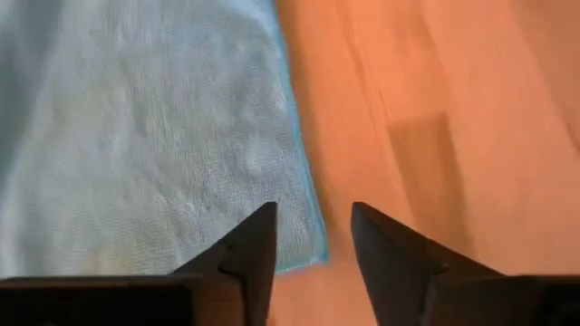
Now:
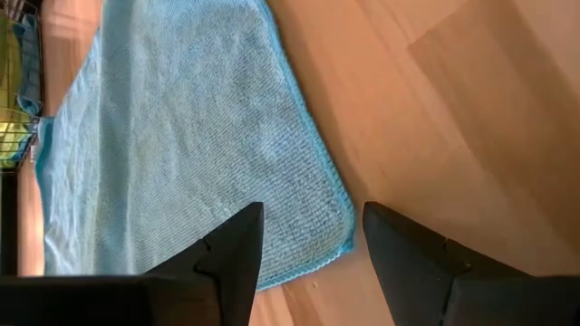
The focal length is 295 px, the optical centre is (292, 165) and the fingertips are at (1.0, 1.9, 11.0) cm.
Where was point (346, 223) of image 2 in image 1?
[318, 240]
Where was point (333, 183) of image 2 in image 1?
[311, 206]
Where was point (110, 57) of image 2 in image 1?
out of view
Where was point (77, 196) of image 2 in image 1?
out of view
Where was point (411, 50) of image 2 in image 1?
[388, 129]
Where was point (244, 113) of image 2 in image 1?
[233, 120]
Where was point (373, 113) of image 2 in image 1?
[353, 168]
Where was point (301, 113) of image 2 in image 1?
[296, 142]
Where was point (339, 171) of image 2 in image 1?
[318, 199]
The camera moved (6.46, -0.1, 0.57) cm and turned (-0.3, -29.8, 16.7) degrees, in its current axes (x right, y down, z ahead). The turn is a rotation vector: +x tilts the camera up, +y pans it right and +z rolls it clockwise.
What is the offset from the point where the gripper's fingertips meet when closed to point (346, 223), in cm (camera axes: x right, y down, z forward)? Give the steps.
In image 1: (318, 240)
Lens distortion: small
Corrected for the turn = (318, 240) rotated by (0.3, 29.8, -16.7) degrees = (523, 217)
Disparity in x = 523 − 346 = 177 px
Pixels from centre = 523 − 292 = 231 px
Depth = (focal length × move right − pixels from centre × move ahead) ÷ disparity = (295 × 6.46 − 231 × 0.57) ÷ 177 = (1905.7 − 131.67) ÷ 177 = 1774.03 ÷ 177 = 10.0 cm
Right of the camera = (x − centre x) × depth ÷ focal length = (346 − 292) × 10.0 ÷ 295 = 1.8 cm
Down from the camera = (y − centre y) × depth ÷ focal length = (223 − 165) × 10.0 ÷ 295 = 2.0 cm
Offset = (right, down, depth) − fingertips = (1.8, 2.0, 10.0) − (1.0, 1.9, 11.0) = (0.8, 0.1, -1.0) cm
Between the fingers? yes
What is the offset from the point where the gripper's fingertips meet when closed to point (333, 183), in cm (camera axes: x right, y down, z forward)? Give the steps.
In image 1: (311, 206)
Lens distortion: small
Corrected for the turn = (311, 206) rotated by (0.3, 29.8, -16.7) degrees = (499, 178)
Disparity in x = 499 − 333 = 166 px
Pixels from centre = 499 − 292 = 207 px
Depth = (focal length × move right − pixels from centre × move ahead) ÷ disparity = (295 × 6.46 − 207 × 0.57) ÷ 166 = (1905.7 − 117.99) ÷ 166 = 1787.71 ÷ 166 = 10.8 cm
Right of the camera = (x − centre x) × depth ÷ focal length = (333 − 292) × 10.8 ÷ 295 = 1.5 cm
Down from the camera = (y − centre y) × depth ÷ focal length = (183 − 165) × 10.8 ÷ 295 = 0.7 cm
Offset = (right, down, depth) − fingertips = (1.5, 0.7, 10.8) − (1.0, 1.9, 11.0) = (0.5, -1.2, -0.2) cm
Between the fingers? maybe
